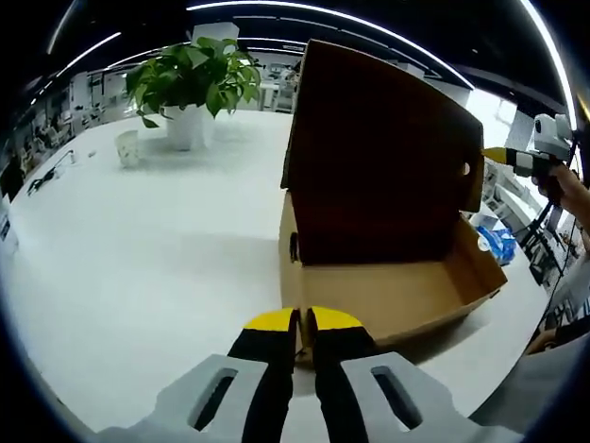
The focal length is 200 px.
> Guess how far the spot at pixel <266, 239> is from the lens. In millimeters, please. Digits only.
272
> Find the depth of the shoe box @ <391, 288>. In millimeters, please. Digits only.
218
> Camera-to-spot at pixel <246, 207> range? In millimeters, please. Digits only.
315
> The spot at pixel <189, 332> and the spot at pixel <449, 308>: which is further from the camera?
spot at pixel <449, 308>
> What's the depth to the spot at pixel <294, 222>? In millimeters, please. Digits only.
157
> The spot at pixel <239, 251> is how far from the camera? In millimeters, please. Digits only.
248
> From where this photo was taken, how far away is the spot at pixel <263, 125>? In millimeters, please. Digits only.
699
